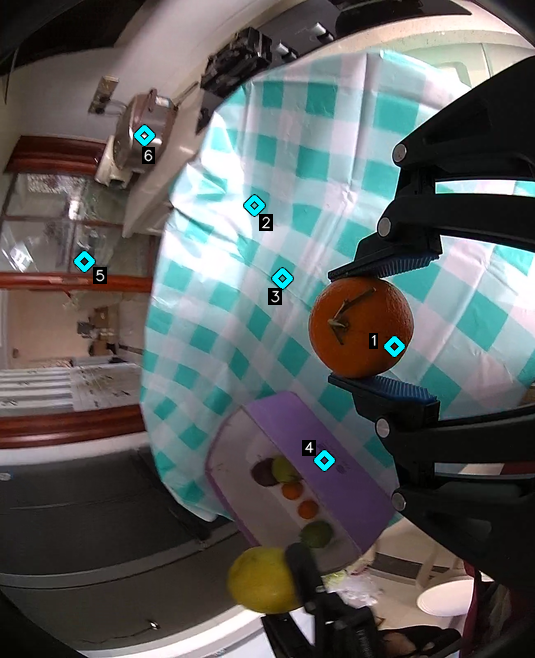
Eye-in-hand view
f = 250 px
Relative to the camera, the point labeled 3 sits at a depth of 46.0 centimetres.
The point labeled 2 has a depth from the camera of 46.9 centimetres.
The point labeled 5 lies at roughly 101.7 centimetres from the camera.
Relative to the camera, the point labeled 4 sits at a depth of 32.4 centimetres.
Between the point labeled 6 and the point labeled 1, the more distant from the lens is the point labeled 6.
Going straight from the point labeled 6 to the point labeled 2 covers 60.7 centimetres.
